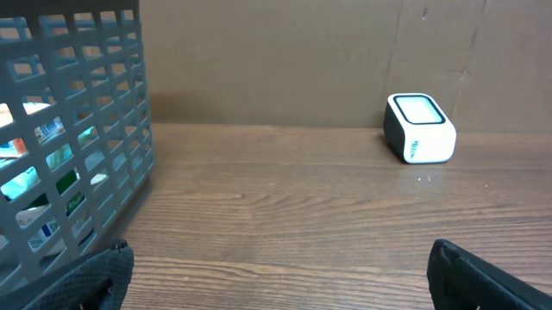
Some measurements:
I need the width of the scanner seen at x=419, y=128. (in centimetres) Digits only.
11.8

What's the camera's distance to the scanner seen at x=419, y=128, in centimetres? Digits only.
45.5

